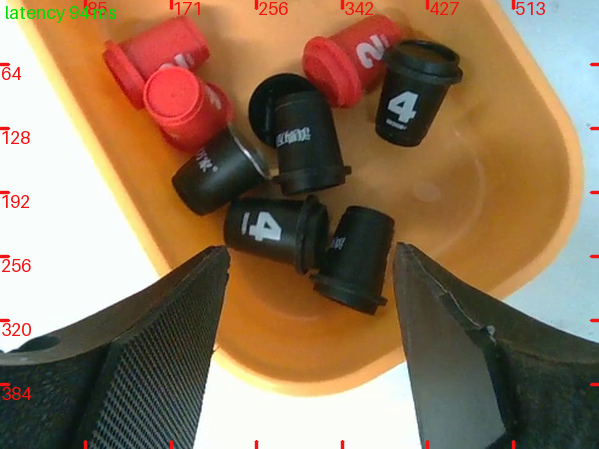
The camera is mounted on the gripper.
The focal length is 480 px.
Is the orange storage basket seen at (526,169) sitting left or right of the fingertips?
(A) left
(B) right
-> (B) right
